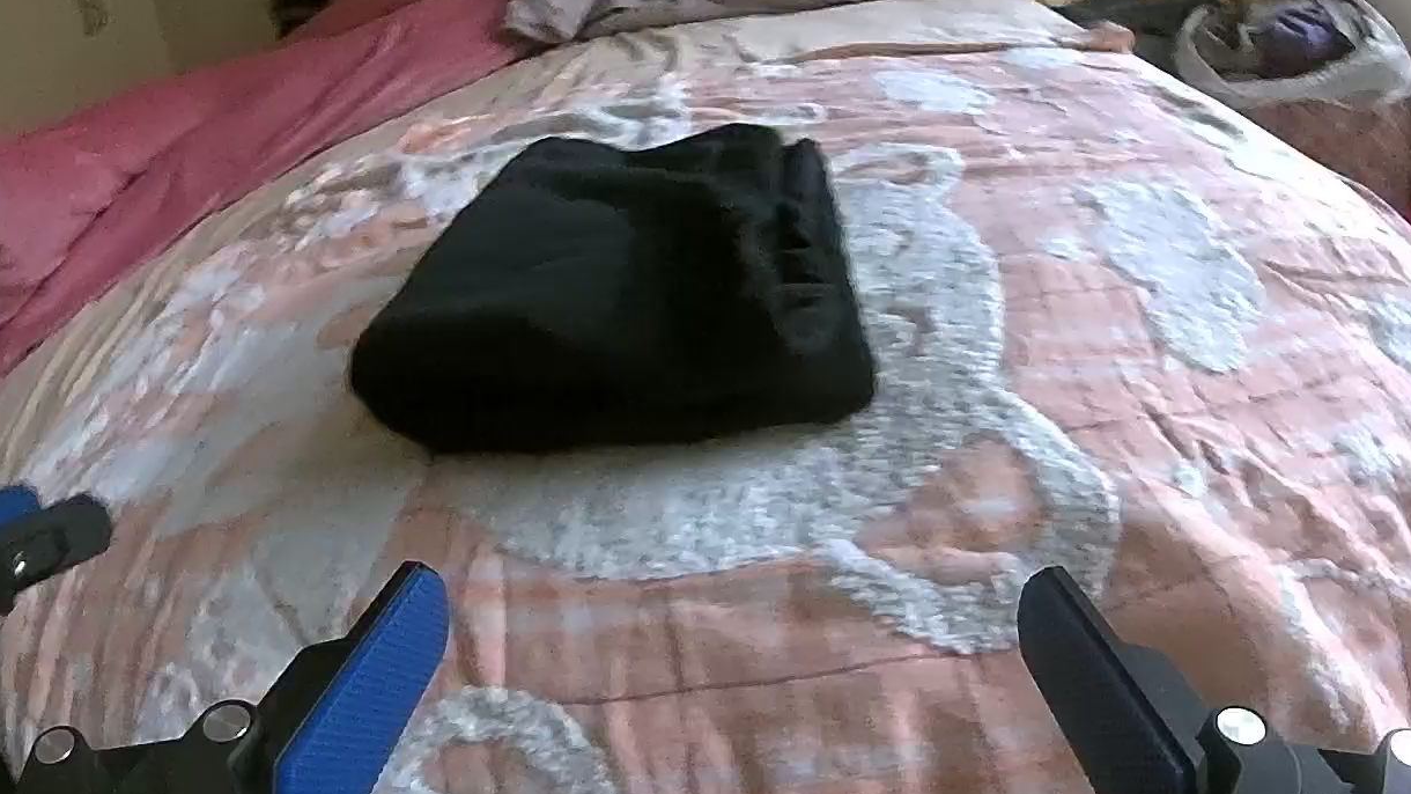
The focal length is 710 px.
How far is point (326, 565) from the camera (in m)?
0.24
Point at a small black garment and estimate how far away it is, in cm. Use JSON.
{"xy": [613, 298], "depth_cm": 25.1}
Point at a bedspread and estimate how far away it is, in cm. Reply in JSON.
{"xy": [729, 772], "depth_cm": 17.2}
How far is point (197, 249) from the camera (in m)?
0.67
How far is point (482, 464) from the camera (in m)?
0.27
